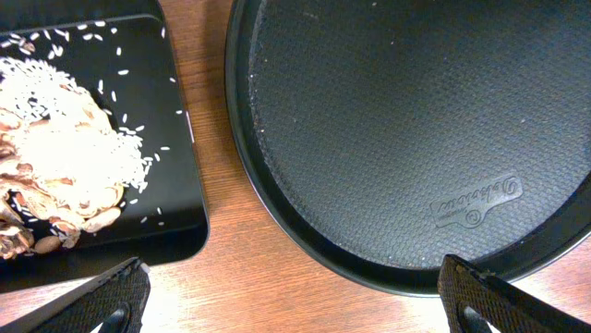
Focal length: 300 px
what is distance between point (447,149) and point (273,182)
[a] 152 millimeters
[b] 83 millimeters
a
dist point (122,20) to point (460,309)?
[a] 159 millimeters
[b] 263 millimeters
[c] 97 millimeters
[d] 58 millimeters
b
Next: point (122,20) or point (296,271), which is closer to the camera?
[a] point (296,271)
[b] point (122,20)
b
